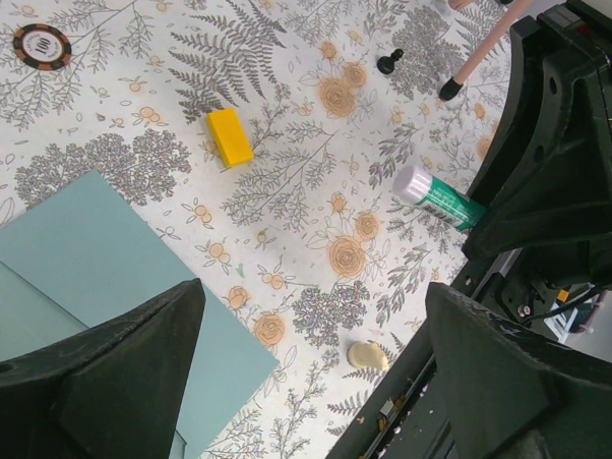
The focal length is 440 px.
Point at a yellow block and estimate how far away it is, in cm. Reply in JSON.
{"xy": [226, 127], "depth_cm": 39.0}
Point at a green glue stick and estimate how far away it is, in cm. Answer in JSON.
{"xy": [417, 186], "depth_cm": 23.3}
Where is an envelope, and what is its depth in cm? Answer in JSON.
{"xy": [75, 263], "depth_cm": 32.5}
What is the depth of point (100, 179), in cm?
34.5
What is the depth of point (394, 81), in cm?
51.1
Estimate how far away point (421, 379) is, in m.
0.445
